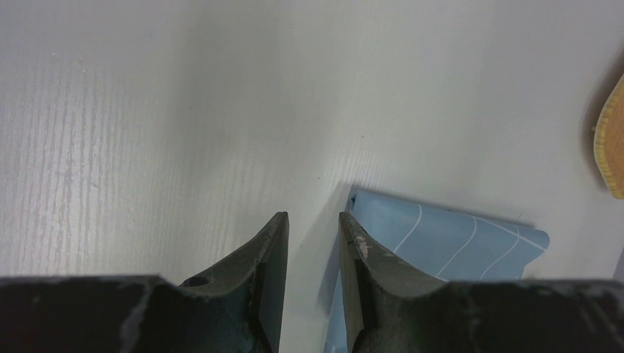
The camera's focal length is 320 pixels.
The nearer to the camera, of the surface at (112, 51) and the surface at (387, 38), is the surface at (112, 51).
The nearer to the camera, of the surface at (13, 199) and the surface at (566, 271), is the surface at (13, 199).
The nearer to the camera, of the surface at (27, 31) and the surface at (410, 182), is the surface at (27, 31).
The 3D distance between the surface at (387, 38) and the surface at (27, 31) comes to 22.2 centimeters.
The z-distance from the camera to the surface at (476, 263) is 35.8 centimeters.
